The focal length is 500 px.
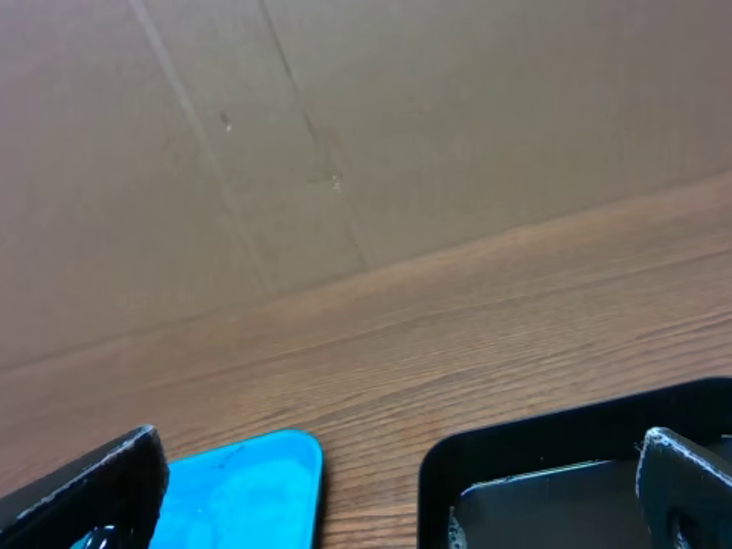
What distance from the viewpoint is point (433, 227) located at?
0.63 m

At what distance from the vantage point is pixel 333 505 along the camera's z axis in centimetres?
33.2

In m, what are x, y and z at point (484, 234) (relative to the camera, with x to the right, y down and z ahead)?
(0.152, -0.052, 0.622)

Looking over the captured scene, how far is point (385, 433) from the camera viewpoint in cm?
37.4

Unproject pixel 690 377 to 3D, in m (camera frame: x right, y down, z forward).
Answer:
(0.213, 0.068, 0.309)

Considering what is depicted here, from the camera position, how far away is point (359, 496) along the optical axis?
33.1 centimetres

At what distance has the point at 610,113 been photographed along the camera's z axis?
536 millimetres

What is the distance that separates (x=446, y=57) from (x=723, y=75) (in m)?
0.30

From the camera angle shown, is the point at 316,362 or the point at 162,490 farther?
the point at 316,362

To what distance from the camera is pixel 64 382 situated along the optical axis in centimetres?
71.4

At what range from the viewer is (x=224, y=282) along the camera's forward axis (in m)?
0.72

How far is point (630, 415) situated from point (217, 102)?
1.821 feet

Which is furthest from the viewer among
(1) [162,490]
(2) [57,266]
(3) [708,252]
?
(2) [57,266]

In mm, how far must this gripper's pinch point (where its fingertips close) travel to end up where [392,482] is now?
257

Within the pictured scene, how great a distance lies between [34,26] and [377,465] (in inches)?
25.32

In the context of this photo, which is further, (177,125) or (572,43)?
(177,125)

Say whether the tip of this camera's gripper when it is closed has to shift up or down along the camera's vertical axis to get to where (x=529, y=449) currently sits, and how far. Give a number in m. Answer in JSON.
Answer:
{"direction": "down", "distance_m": 0.067}

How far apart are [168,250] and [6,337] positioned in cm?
35.6

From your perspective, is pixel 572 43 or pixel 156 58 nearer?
pixel 572 43

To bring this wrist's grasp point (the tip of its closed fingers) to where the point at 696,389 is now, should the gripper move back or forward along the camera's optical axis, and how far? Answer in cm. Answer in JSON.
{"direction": "forward", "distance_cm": 15.7}

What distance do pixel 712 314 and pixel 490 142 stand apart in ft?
1.02

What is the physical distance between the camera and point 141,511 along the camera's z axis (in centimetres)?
9.1

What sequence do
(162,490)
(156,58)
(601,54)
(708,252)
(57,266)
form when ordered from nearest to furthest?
(162,490)
(708,252)
(601,54)
(156,58)
(57,266)

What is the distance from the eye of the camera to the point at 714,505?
0.07 metres

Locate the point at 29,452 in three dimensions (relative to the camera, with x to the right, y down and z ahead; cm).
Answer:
(-36.7, 19.5, 56.6)

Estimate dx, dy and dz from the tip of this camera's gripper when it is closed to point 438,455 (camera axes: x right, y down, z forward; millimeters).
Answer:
(35, 69, 186)

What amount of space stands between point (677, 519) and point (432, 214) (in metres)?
0.56
